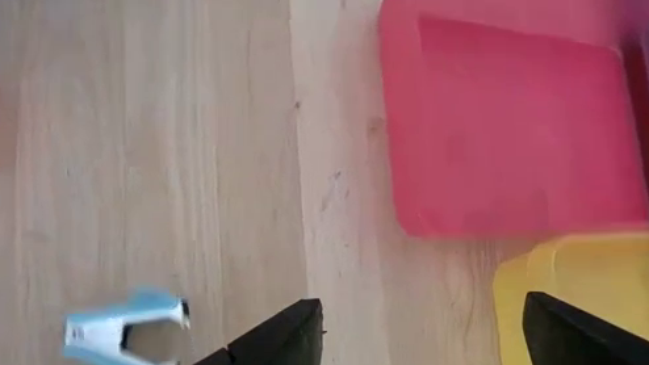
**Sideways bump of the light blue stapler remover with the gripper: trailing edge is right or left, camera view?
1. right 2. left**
1

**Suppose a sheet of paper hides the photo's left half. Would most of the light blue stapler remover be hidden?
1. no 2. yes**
2

